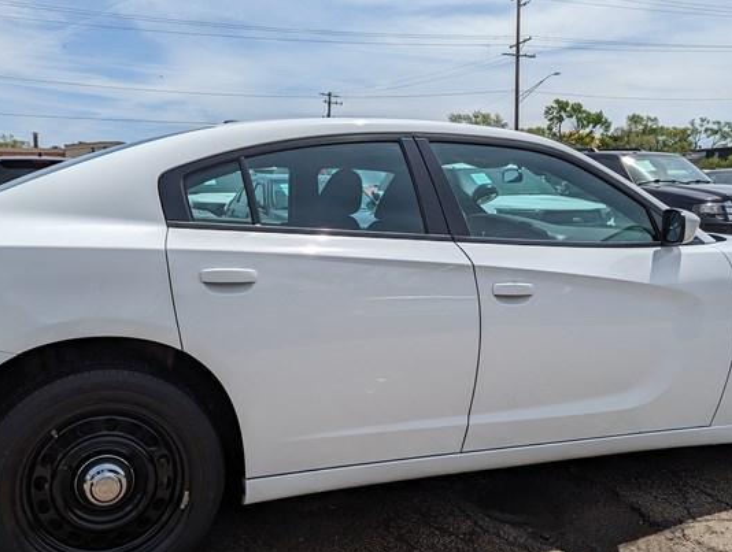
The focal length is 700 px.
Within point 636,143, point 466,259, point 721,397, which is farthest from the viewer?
point 636,143

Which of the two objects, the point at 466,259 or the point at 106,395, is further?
the point at 466,259

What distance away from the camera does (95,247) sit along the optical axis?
2.08 m

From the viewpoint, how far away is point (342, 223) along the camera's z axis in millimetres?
2482

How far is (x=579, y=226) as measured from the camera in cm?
289

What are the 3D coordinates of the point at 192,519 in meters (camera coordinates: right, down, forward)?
(-0.57, 0.80, 2.25)

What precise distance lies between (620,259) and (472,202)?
24.8 inches

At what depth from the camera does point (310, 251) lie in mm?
2314

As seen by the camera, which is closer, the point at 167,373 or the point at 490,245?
the point at 167,373

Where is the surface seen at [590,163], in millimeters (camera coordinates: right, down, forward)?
(933, -467, 2973)

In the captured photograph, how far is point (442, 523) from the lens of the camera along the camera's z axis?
9.03 feet

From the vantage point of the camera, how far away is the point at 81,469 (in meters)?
2.11

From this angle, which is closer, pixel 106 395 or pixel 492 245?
pixel 106 395

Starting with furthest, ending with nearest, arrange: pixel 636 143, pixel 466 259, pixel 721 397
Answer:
pixel 636 143, pixel 721 397, pixel 466 259

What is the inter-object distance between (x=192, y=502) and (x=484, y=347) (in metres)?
1.13

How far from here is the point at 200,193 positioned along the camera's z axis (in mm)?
2334

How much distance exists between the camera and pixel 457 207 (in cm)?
263

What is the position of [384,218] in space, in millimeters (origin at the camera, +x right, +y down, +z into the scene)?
(66, -209, 2558)

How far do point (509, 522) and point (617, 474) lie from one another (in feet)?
2.47

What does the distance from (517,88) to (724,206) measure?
35.6 metres

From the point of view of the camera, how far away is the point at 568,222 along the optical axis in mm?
2905

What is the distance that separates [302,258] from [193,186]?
438mm

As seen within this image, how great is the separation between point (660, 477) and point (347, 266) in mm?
1923
